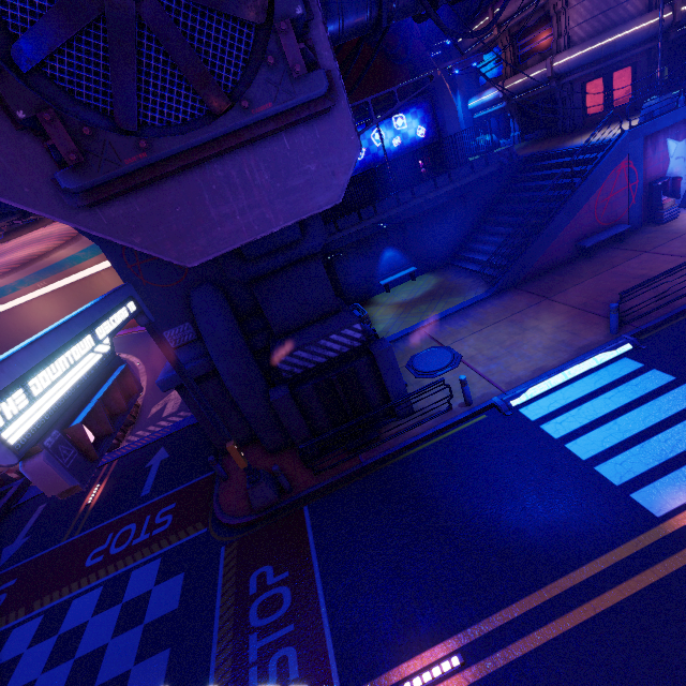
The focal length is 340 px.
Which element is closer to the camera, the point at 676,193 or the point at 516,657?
the point at 516,657

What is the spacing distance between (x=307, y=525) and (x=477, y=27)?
35.8m

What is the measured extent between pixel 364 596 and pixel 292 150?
29.9ft

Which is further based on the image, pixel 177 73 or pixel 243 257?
pixel 243 257

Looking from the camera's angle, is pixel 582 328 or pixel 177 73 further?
pixel 582 328

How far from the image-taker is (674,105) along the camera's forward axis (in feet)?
53.2

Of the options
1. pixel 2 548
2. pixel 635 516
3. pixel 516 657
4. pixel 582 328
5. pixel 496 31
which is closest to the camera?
pixel 516 657

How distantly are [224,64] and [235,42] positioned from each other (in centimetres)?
34

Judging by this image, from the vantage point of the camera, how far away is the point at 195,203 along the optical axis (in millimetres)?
6055

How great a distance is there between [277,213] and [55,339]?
3.99 m

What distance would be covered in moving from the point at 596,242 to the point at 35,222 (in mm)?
28544

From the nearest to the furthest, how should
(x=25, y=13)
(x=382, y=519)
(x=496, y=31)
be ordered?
(x=25, y=13) → (x=382, y=519) → (x=496, y=31)

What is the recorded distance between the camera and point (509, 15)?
23875mm

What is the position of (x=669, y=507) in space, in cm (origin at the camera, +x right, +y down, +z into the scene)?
(649, 327, 682)

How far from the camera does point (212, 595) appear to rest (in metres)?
8.70

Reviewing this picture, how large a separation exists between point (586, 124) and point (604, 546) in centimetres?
2777

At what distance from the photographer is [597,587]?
617 cm

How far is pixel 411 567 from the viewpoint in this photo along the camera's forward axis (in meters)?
7.59

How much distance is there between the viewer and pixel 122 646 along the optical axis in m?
8.39

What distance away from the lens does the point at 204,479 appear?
12797mm

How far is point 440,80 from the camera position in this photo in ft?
79.9

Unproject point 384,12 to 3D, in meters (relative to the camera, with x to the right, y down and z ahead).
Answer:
(0.96, -7.67, 7.96)

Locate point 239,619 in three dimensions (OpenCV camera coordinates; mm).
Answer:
(-2401, 6406, 7961)
